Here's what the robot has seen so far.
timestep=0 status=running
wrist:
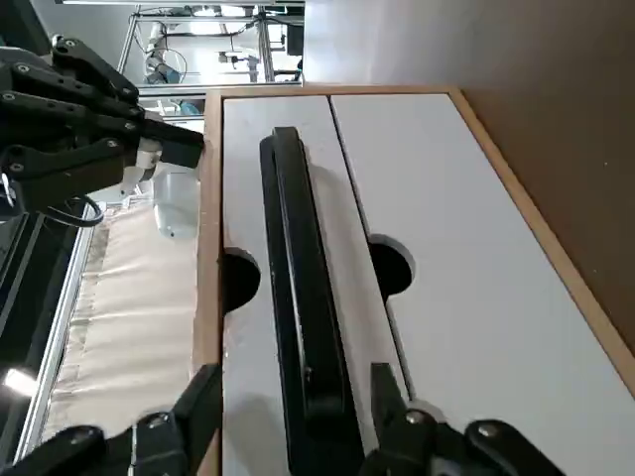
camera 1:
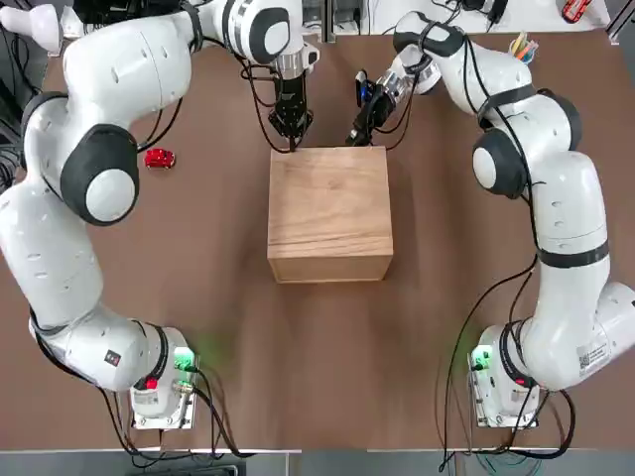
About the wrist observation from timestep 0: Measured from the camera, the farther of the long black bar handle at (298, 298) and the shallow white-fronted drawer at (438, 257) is the shallow white-fronted drawer.
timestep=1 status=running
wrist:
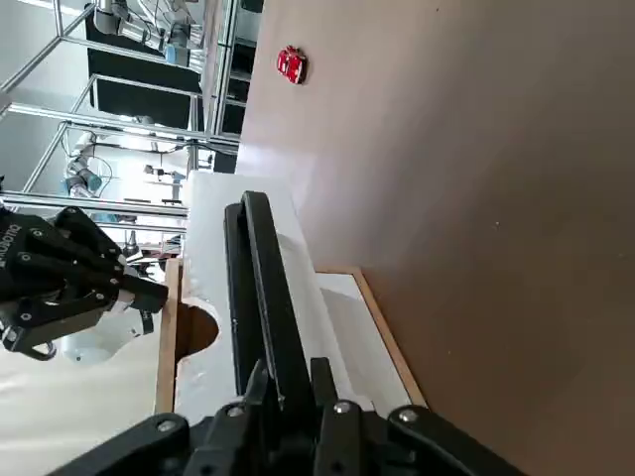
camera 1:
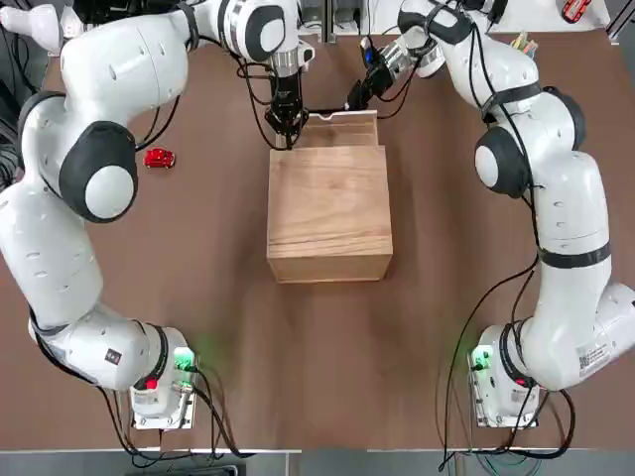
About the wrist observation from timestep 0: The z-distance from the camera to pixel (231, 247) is 210 millimetres.
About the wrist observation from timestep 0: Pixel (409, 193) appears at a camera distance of 241 millimetres.
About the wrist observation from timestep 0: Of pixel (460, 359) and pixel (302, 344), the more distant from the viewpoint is pixel (460, 359).
